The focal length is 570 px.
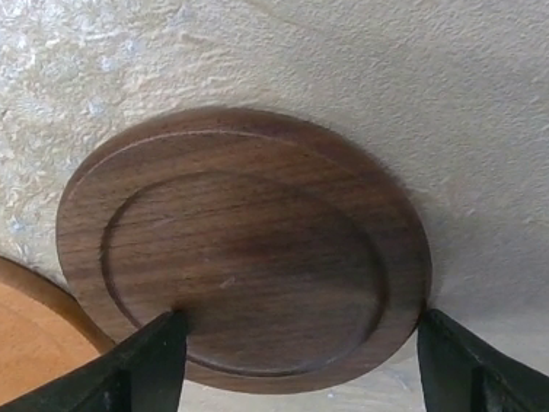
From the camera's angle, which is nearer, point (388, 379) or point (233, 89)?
point (233, 89)

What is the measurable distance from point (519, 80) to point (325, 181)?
41 mm

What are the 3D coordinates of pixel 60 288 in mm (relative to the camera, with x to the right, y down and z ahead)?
(-58, 23, 158)

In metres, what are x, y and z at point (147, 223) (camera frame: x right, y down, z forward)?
(-0.028, 0.004, 0.129)

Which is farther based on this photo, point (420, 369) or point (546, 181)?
point (420, 369)

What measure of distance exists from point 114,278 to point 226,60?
0.204 ft

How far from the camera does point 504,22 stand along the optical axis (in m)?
0.10

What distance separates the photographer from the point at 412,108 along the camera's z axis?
0.364 feet

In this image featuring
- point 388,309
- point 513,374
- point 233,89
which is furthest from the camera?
point 388,309

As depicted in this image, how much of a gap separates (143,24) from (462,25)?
5.7 centimetres

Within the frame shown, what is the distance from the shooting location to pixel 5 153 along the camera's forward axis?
13.2 centimetres

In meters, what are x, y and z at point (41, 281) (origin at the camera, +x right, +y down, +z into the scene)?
(-0.062, 0.020, 0.154)

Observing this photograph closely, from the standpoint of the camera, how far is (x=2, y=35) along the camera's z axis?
0.12m

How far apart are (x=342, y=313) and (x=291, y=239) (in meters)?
0.03

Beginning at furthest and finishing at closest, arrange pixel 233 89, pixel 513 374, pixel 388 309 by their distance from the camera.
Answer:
1. pixel 388 309
2. pixel 233 89
3. pixel 513 374

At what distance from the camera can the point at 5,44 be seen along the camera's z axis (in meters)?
0.12

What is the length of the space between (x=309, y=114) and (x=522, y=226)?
5.3cm

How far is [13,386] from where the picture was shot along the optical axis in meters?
0.18

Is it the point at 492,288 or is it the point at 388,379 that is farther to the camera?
the point at 388,379

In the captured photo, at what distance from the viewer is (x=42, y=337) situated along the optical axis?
0.16m

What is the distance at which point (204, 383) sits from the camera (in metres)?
0.16

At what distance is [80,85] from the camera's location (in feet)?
0.39

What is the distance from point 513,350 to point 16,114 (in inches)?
5.28
